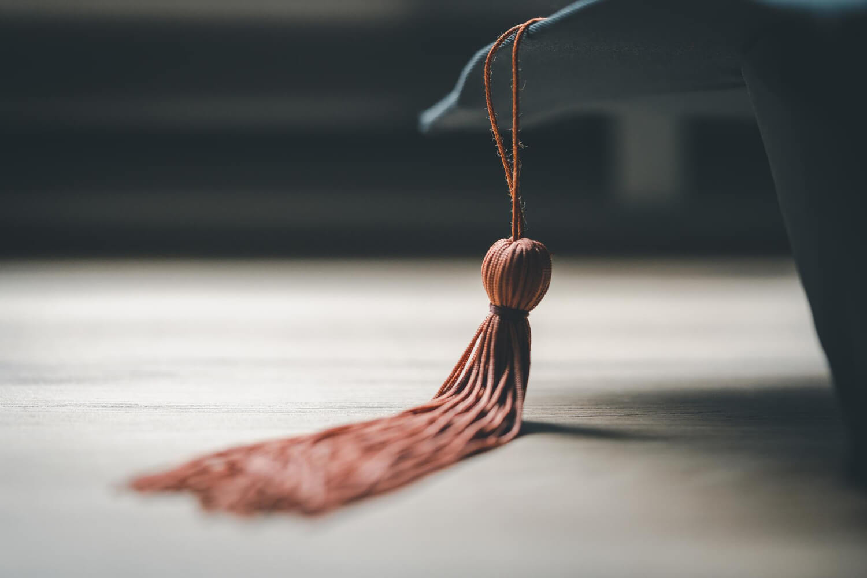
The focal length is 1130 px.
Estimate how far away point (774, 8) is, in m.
0.211
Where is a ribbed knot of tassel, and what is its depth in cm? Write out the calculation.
Position in the image: (516, 274)
Opposite edges: (504, 315), (526, 237)
Apparent size = √((526 - 504)² + (315 - 237)²) = 81 px
Physical size ≈ 1.8 cm
Depth = focal length × physical size / apparent size = 1130 × 1.8 / 81 = 25.1 cm
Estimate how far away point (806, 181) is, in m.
0.222
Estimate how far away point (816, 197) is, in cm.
22.0
